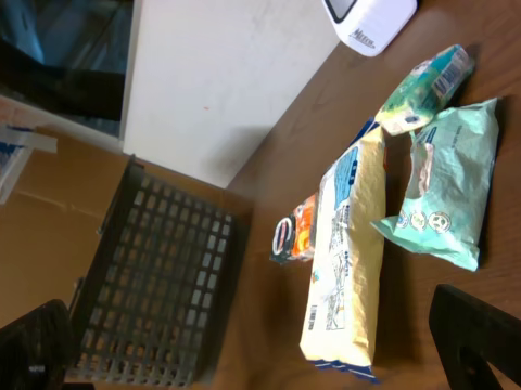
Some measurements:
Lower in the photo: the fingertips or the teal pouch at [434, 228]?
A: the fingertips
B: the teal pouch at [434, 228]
A
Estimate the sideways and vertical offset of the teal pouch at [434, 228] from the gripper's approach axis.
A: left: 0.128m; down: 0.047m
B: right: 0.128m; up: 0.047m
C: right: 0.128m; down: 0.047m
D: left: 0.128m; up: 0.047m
C
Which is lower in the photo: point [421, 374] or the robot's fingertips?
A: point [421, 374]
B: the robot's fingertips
A
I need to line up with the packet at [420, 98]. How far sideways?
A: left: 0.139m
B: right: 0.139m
B
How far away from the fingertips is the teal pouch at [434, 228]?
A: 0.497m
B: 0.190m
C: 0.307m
B
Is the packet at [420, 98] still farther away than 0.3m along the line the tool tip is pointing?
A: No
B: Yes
A
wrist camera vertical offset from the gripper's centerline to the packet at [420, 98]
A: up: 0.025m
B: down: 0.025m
A
